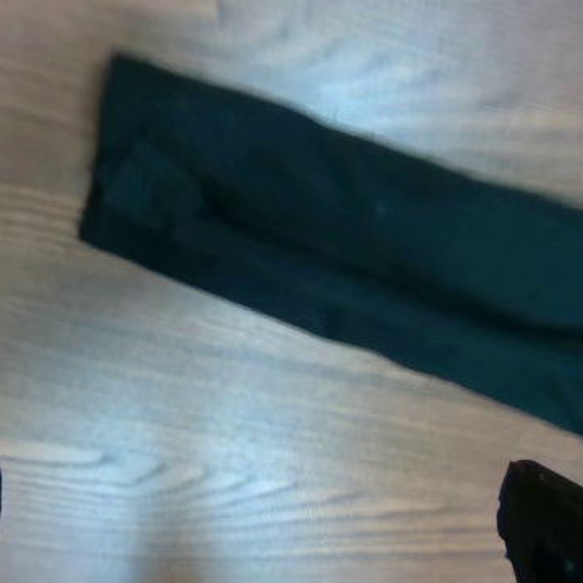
Q: The dark fabric at (530, 298) sideways from the fingers: how far?
(A) right by 177 millimeters
(B) left by 177 millimeters
A: A
Q: How far to go forward till I'm level with the dark fabric at (530, 298)?
(A) 382 millimeters
(B) 227 millimeters
A: B
